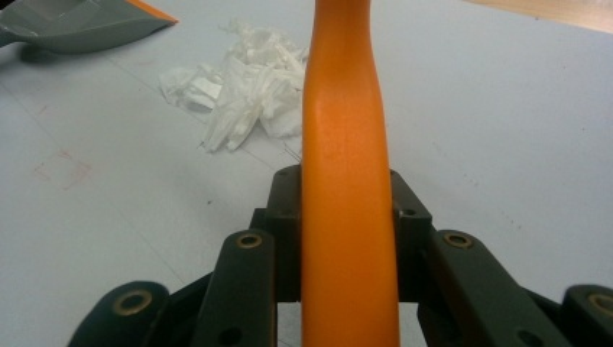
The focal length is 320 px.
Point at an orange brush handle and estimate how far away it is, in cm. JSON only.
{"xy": [350, 285], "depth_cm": 7.0}
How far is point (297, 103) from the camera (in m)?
0.248
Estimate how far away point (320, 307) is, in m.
0.069
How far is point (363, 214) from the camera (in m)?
0.075
